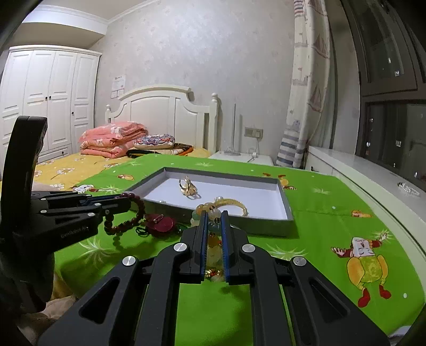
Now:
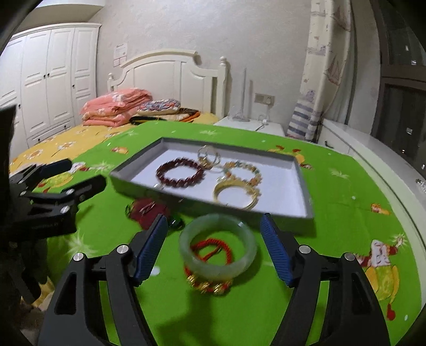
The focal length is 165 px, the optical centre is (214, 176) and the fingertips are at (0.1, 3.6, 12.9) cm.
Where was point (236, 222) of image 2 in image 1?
[231, 225]
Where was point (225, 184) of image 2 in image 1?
[221, 202]
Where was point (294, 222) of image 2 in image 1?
[277, 225]
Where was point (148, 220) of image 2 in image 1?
[161, 228]
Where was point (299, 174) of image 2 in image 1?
[281, 192]
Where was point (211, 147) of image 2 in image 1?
[207, 175]
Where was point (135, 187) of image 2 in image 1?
[148, 203]
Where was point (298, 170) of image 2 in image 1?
[280, 189]
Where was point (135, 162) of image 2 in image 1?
[144, 185]
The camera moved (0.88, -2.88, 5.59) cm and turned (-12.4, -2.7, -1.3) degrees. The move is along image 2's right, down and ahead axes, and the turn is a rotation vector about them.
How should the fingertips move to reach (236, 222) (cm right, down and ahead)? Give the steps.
In image 1: (231, 225)
Lens distortion: small
Without the rotation = (231, 225) rotated by (12.4, 2.7, 1.3) degrees = (237, 189)
Shift in y = 189 - 222 = -33 px
Pixels from centre = 189 - 176 = 13 px
Depth = (focal length * move down - pixels from centre * move ahead) / shift = (165 * (-2.88) - 13 * 5.59) / (-33) = (-475.2 - 72.67) / (-33) = -547.87 / (-33) = 16.6 cm
Right of the camera ~ 2.3 cm
Down from the camera ~ 4.9 cm
From the fingertips = (right, down, depth) - fingertips = (2.3, 4.9, 16.6) - (0.1, 3.6, 12.9) = (2.2, 1.3, 3.7) cm
Between the fingers? no
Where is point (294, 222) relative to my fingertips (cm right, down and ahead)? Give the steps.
In image 1: (277, 225)
Lens distortion: noticeable, but triangulation still works here
Without the rotation = (277, 225) rotated by (12.4, 2.7, 1.3) degrees = (283, 190)
Shift in y = 190 - 222 = -32 px
Pixels from centre = 190 - 176 = 14 px
Depth = (focal length * move down - pixels from centre * move ahead) / shift = (165 * (-2.88) - 14 * 5.59) / (-32) = (-475.2 - 78.26) / (-32) = -553.46 / (-32) = 17.3 cm
Right of the camera ~ 9.5 cm
Down from the camera ~ 5.6 cm
From the fingertips = (right, down, depth) - fingertips = (9.5, 5.6, 17.3) - (0.1, 3.6, 12.9) = (9.4, 2.0, 4.4) cm
Between the fingers? no
